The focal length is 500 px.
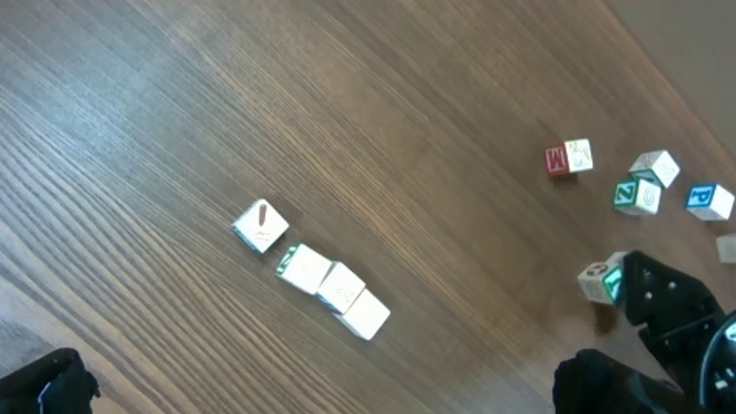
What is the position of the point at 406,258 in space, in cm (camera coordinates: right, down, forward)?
(3.4, 4.6, 45.5)

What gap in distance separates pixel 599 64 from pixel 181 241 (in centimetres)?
47.2

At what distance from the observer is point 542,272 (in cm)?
51.1

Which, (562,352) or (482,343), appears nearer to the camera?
(482,343)

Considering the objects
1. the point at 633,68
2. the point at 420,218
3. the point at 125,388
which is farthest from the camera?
the point at 633,68

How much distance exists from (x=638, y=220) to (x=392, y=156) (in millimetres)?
298

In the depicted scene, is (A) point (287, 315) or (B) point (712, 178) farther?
(B) point (712, 178)

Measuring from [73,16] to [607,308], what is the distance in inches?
22.19

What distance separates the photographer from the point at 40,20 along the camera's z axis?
0.35 m

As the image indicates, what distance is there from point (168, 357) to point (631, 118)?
530 mm

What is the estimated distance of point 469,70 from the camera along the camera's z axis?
494mm

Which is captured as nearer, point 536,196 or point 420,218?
point 420,218

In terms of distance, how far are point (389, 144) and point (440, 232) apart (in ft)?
0.31

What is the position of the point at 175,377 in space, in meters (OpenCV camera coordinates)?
(-0.148, 0.131, 0.375)

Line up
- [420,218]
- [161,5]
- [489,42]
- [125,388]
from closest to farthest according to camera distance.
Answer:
[125,388], [161,5], [420,218], [489,42]

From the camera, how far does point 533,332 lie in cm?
50.2

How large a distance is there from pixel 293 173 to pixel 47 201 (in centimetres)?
18.8

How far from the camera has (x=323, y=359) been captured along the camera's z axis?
420 millimetres

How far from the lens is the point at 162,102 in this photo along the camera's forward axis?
1.256 ft

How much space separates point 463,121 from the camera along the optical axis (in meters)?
0.49

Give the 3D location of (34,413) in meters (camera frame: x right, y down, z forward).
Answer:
(-0.052, 0.032, 0.075)

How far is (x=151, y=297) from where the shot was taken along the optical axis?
1.219ft

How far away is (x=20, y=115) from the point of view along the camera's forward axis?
13.57 inches
